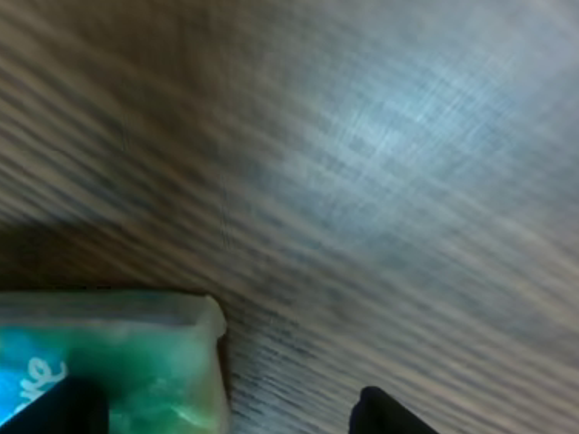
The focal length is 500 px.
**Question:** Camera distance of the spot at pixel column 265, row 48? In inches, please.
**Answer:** Roughly 4.1 inches.

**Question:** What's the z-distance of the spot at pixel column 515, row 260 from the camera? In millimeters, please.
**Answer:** Roughly 119 millimeters.

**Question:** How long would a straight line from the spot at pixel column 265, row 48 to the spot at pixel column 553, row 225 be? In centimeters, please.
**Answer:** Roughly 7.4 centimeters.

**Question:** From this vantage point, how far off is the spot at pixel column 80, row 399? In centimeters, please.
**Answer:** Roughly 8.3 centimeters.

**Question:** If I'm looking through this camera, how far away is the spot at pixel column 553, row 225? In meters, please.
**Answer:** Roughly 0.118 meters.

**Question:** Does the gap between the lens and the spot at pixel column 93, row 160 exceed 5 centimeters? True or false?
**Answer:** True.

